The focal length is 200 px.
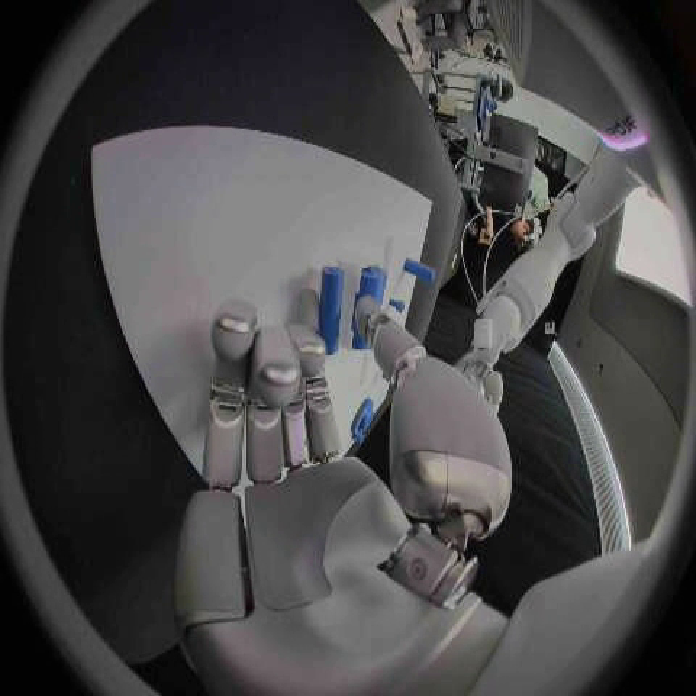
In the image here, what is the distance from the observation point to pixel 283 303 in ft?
0.412

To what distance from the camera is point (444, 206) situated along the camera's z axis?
1.227 feet

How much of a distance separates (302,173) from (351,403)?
25.6 cm

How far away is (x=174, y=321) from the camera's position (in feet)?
0.236

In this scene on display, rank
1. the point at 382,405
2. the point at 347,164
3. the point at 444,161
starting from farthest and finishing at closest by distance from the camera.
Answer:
1. the point at 382,405
2. the point at 444,161
3. the point at 347,164

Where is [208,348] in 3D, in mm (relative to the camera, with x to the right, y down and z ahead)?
(-75, 1, 92)

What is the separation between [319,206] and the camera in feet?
0.390

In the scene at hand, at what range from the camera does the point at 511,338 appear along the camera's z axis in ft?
1.023

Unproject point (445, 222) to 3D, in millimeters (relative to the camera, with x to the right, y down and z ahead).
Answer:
(267, -259, 424)

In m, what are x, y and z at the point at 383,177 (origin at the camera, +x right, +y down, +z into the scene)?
(0.040, -0.133, 0.161)

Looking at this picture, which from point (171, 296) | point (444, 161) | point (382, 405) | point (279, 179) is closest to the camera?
point (171, 296)

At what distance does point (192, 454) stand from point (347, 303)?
164 mm

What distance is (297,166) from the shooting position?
0.094 m

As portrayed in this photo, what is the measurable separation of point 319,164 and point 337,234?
0.151 feet

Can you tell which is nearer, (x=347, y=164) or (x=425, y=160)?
(x=347, y=164)

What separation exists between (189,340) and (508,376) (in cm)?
212.5

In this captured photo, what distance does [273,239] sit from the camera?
0.336 feet

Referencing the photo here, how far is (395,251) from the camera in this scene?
0.232 meters

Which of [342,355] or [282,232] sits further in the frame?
[342,355]

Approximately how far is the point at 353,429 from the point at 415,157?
360 mm

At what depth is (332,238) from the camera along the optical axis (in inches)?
5.51

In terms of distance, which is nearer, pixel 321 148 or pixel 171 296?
pixel 171 296

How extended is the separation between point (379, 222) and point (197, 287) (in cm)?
16.9
